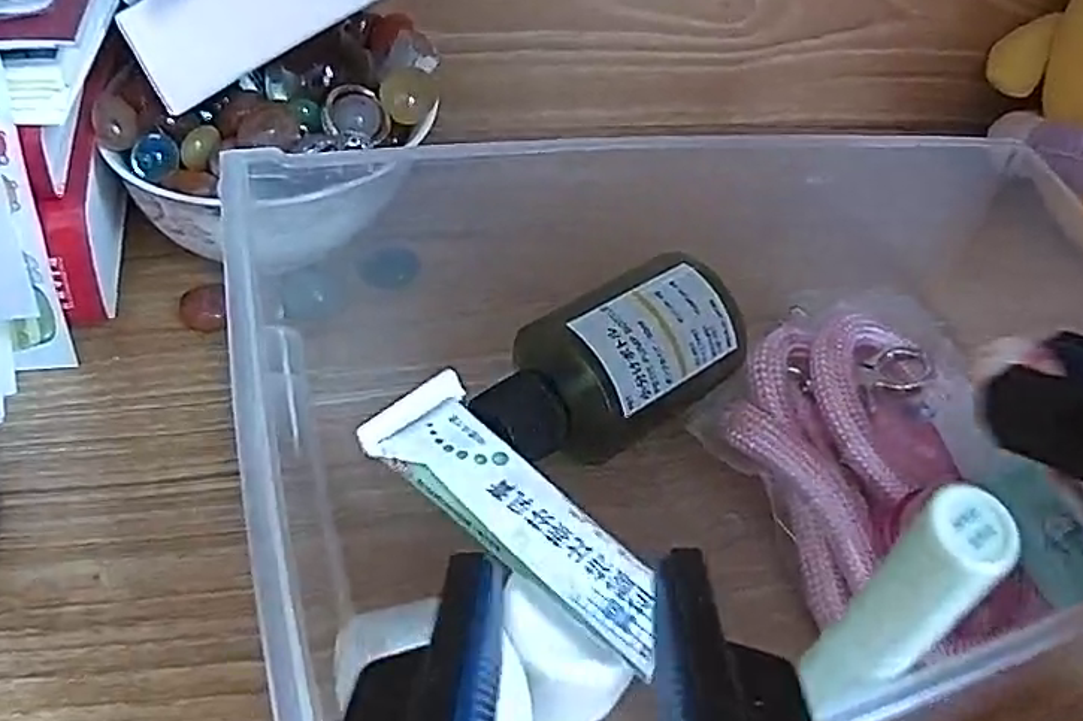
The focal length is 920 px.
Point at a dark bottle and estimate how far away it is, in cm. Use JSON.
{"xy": [647, 345], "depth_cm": 22.9}
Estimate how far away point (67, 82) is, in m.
0.189
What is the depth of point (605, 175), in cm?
24.1
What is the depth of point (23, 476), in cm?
21.7
